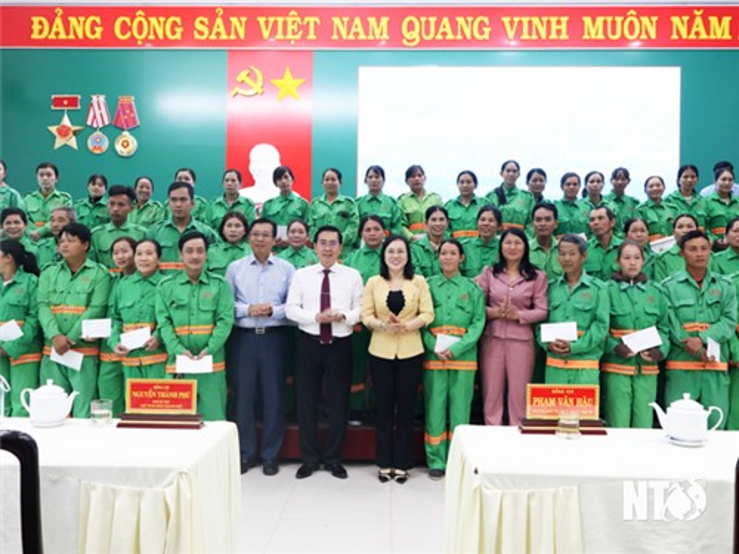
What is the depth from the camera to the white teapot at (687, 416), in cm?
216.8
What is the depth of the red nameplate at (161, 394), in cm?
244.1
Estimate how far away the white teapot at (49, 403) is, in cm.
232.0
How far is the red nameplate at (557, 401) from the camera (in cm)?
237.9
